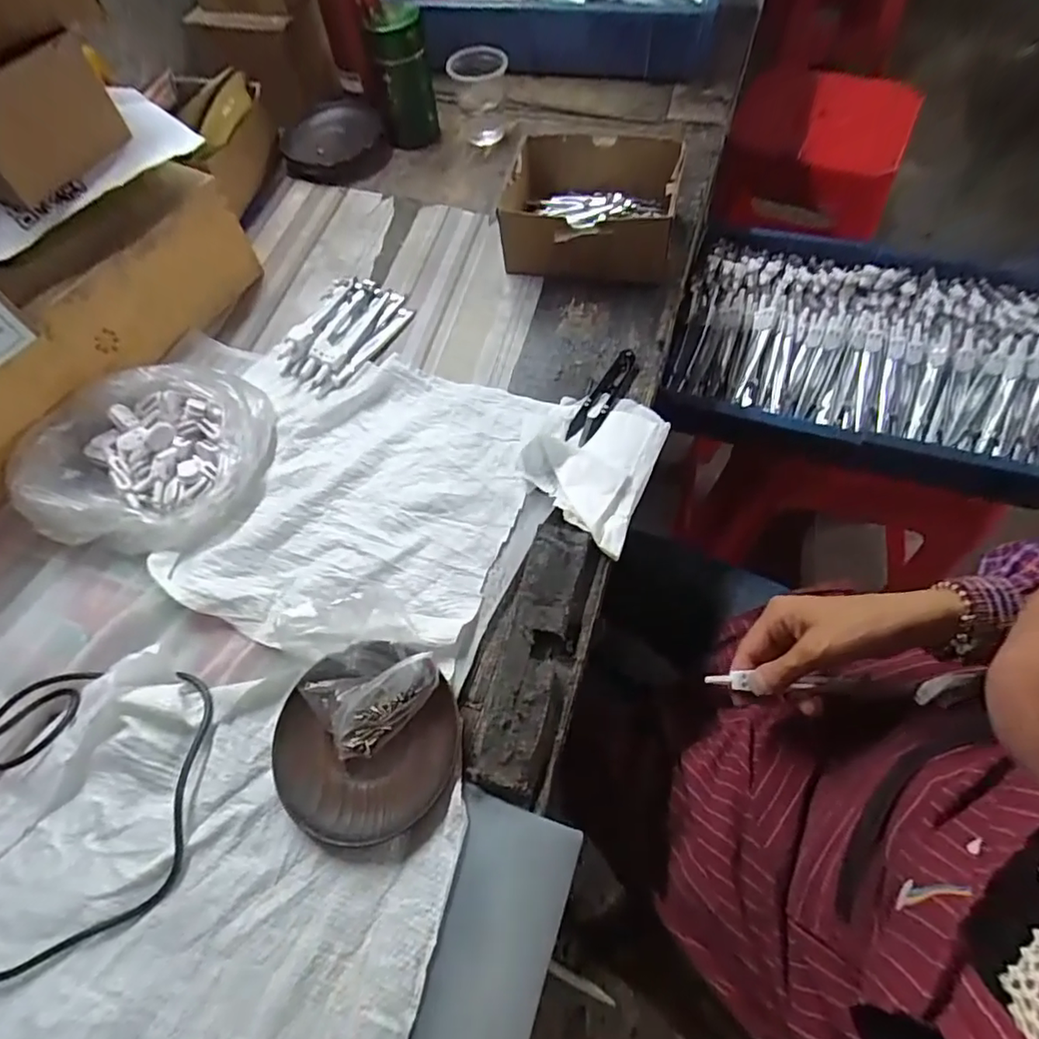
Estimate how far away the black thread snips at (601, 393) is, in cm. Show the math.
Opposite edges: (634, 353), (567, 440)
Real size ≈ 9.4 cm
Size in the image = √((634 − 567)² + (440 − 353)²) = 110 px
Focal length ≈ 580 px
Depth = focal length × real size ÷ size in the image = 580 × 9.4 ÷ 110 = 49.6 cm
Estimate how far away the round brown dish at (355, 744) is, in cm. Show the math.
Opposite edges: (362, 642), (362, 848)
Real size ≈ 12.9 cm
Size in the image = 848 − 642 = 206 px
Depth = focal length × real size ÷ size in the image = 580 × 12.9 ÷ 206 = 36.3 cm
